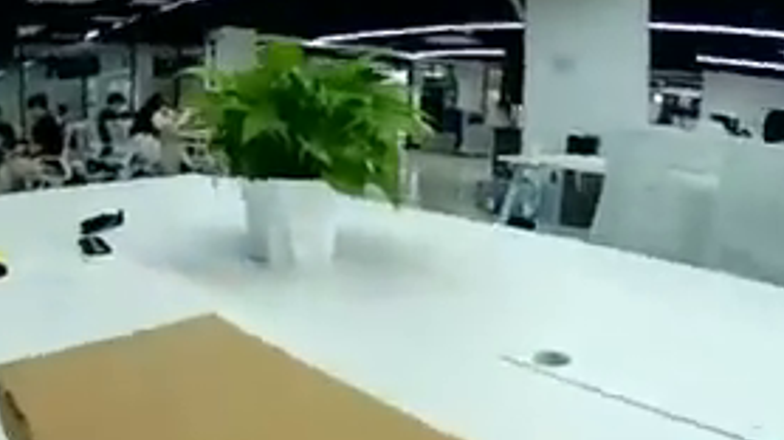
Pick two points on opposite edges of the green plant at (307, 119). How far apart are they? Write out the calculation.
Actual span ≈ 17.4 cm
Edge pixels: (298, 180), (317, 60)
Span in the image = √((317 − 298)² + (180 − 60)²) = 121 px
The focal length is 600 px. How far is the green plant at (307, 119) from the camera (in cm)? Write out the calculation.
Depth = focal length × actual span ÷ span in the image = 600 × 17.4 ÷ 121 = 86.3 cm
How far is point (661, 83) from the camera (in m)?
4.99
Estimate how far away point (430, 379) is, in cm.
51.5
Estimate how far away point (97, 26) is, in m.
5.33
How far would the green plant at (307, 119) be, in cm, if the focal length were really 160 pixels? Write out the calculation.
Depth = focal length × actual span ÷ span in the image = 160 × 17.4 ÷ 121 = 23.0 cm
